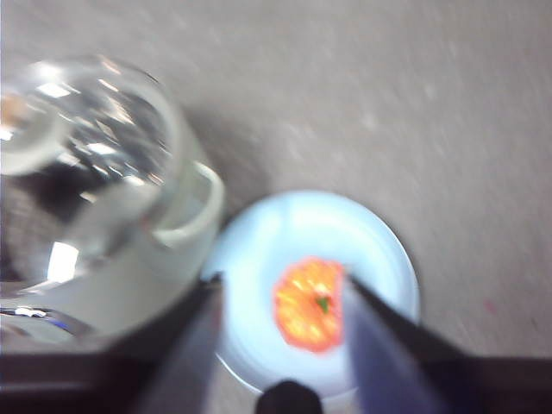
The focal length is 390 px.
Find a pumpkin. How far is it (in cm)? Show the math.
Location: (310, 301)
Endpoints: (305, 350), (309, 257)
Size in the image = sqrt((309 - 305)^2 + (350 - 257)^2) = 93 px
True size ≈ 7.7 cm
Distance = focal length * true size / size in the image = 390 * 7.7 / 93 = 32.3 cm
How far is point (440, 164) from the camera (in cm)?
43.5
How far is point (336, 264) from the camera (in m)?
0.341
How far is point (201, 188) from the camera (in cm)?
33.2
